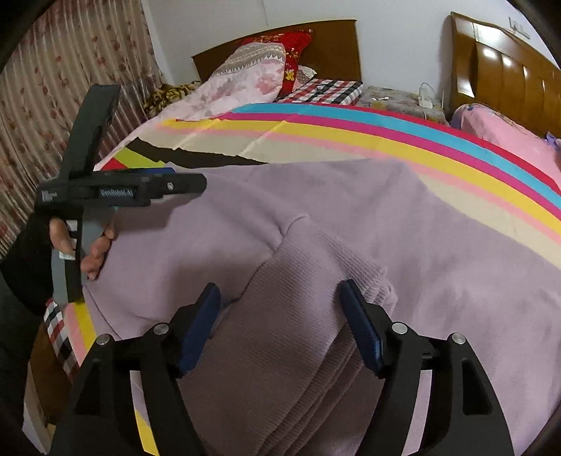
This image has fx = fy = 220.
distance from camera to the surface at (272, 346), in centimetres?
10cm

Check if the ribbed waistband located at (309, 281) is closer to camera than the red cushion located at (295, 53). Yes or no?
Yes

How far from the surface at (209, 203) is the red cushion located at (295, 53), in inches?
52in

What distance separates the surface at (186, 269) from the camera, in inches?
6in

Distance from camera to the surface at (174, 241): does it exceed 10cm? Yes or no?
Yes

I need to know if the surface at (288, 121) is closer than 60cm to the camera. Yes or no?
Yes

